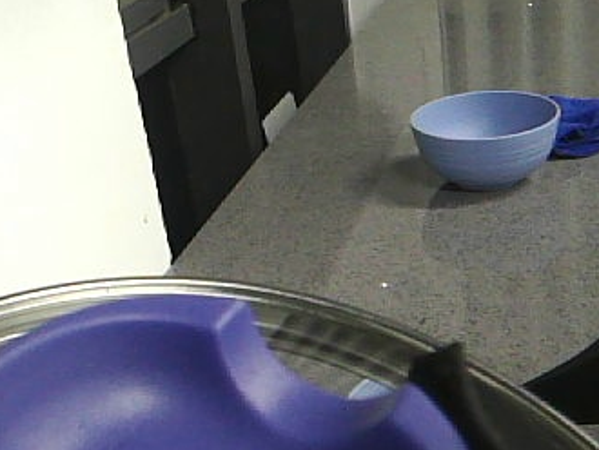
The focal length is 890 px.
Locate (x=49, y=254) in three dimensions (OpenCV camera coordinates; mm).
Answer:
(-193, 24, 679)

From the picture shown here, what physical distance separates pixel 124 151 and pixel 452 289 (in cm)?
31.0

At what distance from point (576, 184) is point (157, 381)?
89.6cm

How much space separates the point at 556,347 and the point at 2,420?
25.51 inches

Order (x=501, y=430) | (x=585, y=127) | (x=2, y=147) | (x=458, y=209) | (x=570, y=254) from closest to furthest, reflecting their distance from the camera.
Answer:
(x=501, y=430), (x=2, y=147), (x=570, y=254), (x=458, y=209), (x=585, y=127)

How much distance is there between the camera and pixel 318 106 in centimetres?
129.4

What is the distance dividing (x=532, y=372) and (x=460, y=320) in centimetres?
8.5

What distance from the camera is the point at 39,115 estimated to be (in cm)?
65.5

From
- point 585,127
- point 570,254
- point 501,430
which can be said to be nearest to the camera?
point 501,430

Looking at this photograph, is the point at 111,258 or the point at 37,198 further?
the point at 111,258

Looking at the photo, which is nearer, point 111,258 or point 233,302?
point 233,302

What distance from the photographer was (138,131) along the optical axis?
0.82m

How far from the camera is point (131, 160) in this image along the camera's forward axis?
80.7cm

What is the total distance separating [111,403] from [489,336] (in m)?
0.65

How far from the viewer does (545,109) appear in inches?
37.60

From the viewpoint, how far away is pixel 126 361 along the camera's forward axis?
0.10 m

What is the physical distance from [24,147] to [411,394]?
1.910ft

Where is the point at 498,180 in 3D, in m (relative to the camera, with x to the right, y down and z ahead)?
(0.199, -0.046, 0.936)

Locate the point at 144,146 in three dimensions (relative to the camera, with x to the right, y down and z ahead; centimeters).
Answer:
(-14.6, -7.4, 83.0)

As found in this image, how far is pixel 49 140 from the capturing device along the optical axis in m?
0.67

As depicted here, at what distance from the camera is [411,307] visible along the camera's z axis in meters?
0.77

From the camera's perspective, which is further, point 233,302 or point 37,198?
point 37,198

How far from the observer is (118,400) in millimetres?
102
